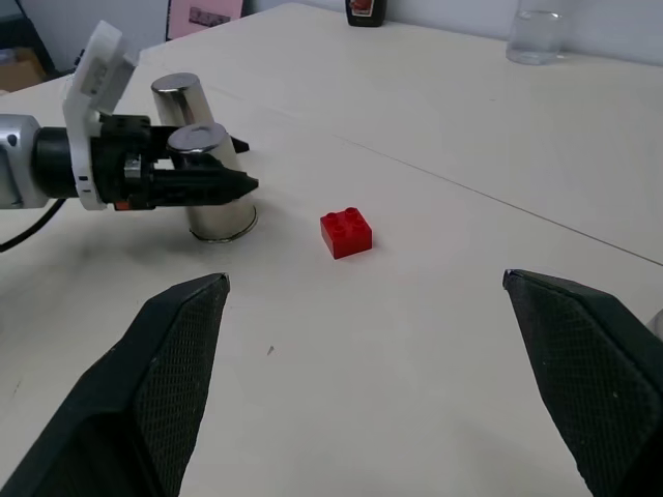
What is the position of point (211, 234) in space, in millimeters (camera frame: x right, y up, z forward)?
(-93, 11, 332)

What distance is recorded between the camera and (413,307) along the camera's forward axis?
274 mm

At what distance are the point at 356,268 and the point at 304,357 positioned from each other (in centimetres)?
8.3

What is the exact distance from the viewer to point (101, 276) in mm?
312

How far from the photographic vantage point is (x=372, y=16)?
2.402ft

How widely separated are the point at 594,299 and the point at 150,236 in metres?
0.334

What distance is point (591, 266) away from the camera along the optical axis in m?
0.289

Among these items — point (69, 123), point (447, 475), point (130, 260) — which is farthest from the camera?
point (130, 260)

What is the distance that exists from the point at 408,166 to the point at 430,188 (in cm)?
4.3

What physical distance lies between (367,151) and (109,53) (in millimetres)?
254

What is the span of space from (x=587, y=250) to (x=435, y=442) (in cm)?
19.5

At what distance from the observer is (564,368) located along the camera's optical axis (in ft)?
0.255

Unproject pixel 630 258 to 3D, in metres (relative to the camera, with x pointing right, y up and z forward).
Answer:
(0.220, -0.007, 0.292)

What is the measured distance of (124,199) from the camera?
0.279m

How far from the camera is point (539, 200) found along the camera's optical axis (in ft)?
1.140

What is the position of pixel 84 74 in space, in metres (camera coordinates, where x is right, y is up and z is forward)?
(-0.146, 0.105, 0.243)

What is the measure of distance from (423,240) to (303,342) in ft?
0.421

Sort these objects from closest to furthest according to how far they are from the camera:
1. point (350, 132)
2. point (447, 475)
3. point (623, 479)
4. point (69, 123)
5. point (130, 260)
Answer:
point (623, 479) → point (447, 475) → point (69, 123) → point (130, 260) → point (350, 132)

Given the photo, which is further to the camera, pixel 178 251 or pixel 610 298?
pixel 178 251

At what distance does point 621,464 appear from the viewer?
2.48 inches

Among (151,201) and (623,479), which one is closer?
(623,479)

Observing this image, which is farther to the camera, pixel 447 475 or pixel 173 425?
pixel 447 475

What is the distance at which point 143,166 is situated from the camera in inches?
10.74
